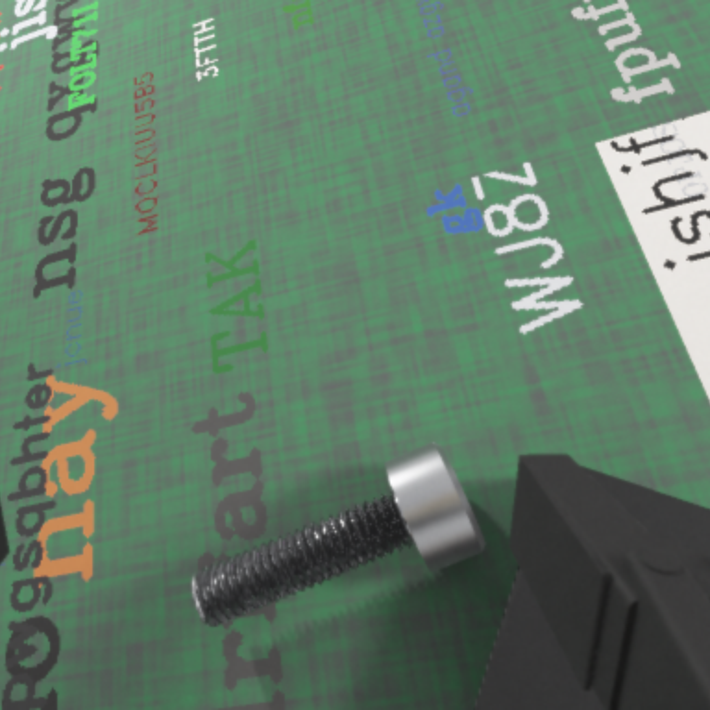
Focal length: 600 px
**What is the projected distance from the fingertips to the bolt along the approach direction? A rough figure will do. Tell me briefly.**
About 32 millimeters, forward only.

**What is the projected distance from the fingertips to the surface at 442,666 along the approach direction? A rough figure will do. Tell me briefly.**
About 23 millimeters, forward only.

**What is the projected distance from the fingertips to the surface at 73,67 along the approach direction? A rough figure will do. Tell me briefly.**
About 229 millimeters, forward only.

